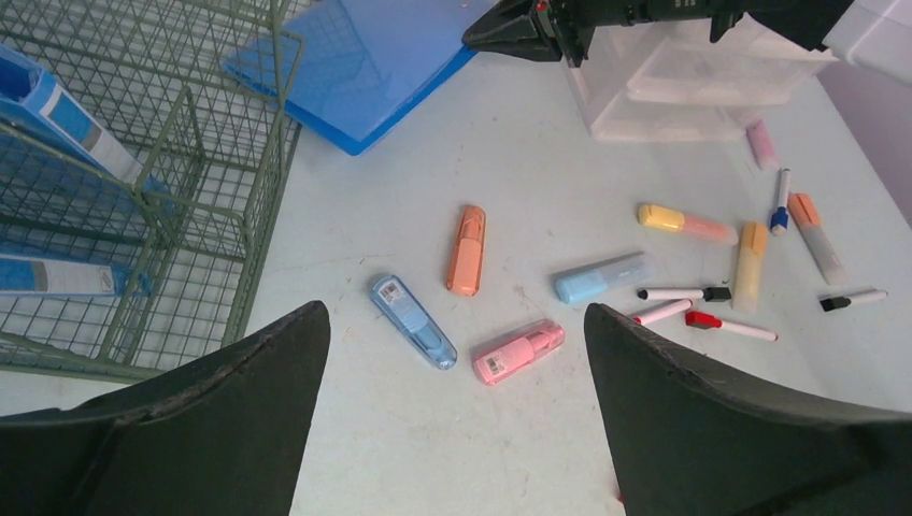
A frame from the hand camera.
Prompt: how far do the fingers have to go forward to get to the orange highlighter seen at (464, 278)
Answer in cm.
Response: 14.7 centimetres.

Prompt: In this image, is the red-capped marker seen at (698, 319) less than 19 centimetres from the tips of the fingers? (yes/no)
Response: No.

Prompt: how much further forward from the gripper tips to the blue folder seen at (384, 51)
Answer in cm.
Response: 34.1 centimetres.

